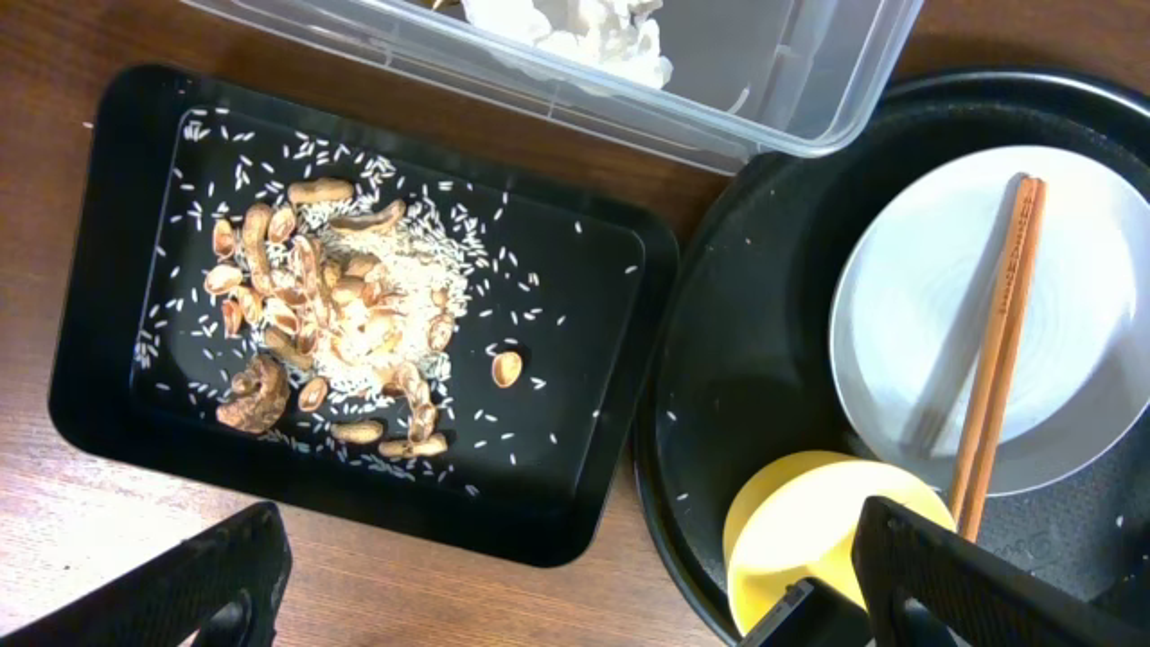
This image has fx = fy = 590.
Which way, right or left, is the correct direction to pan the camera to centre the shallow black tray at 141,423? Left
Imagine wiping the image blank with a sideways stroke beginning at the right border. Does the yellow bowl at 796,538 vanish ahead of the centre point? Yes
